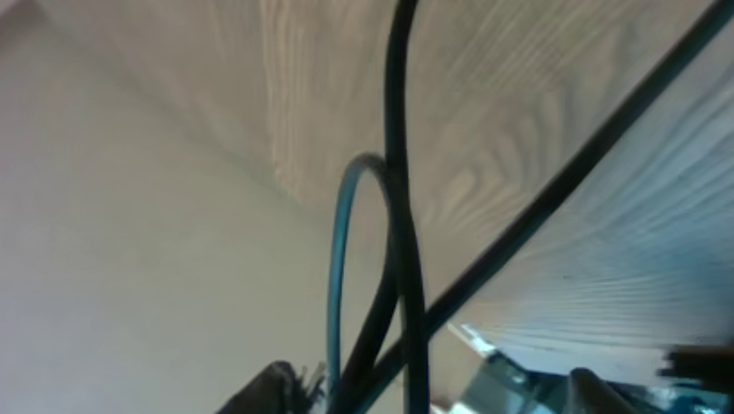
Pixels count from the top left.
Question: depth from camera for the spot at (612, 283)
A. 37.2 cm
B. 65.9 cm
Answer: A

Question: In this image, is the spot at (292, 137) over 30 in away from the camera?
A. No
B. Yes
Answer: A

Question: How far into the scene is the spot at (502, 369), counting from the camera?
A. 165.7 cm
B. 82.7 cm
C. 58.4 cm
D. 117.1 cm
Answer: B

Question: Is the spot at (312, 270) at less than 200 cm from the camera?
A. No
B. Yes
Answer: B

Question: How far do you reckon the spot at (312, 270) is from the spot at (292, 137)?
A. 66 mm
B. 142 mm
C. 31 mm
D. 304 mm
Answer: D

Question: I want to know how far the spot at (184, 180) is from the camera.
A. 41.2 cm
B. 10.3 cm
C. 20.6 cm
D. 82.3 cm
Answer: D

